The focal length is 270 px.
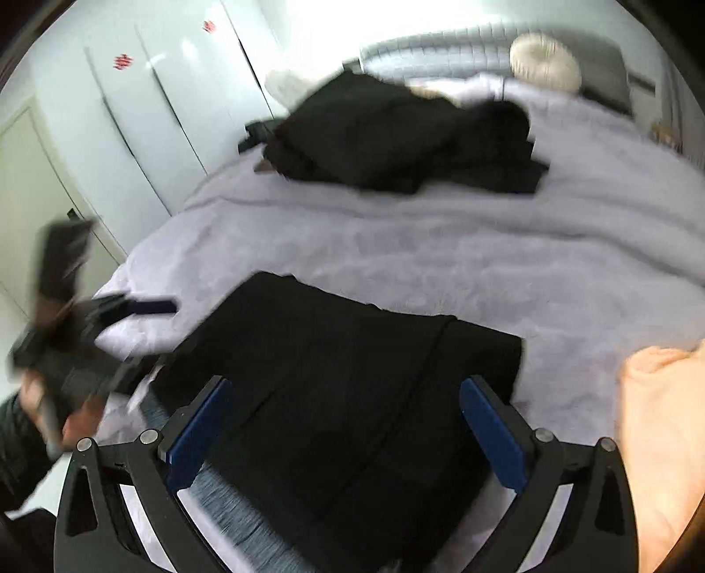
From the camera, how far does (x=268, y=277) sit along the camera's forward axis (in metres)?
0.266

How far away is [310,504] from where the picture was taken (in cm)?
11.8

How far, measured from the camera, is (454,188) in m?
0.324

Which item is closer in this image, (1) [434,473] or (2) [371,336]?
(1) [434,473]

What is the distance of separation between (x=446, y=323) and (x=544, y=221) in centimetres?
20.8

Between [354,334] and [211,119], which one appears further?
[211,119]

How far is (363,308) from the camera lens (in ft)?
0.638

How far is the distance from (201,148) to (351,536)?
76.42 inches

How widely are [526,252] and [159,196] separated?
1801 millimetres

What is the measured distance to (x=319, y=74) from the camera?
1415mm

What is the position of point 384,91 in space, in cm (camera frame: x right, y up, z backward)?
(5.6, 32.1, -32.5)

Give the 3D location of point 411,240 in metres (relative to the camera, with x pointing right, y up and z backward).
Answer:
(0.070, 0.068, -0.289)

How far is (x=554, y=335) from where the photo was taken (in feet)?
0.562

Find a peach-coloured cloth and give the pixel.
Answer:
(656, 418)

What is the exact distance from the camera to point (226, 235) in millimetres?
457

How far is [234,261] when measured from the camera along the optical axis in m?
0.385

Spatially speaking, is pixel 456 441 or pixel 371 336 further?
pixel 371 336

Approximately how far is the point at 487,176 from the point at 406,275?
0.638 feet
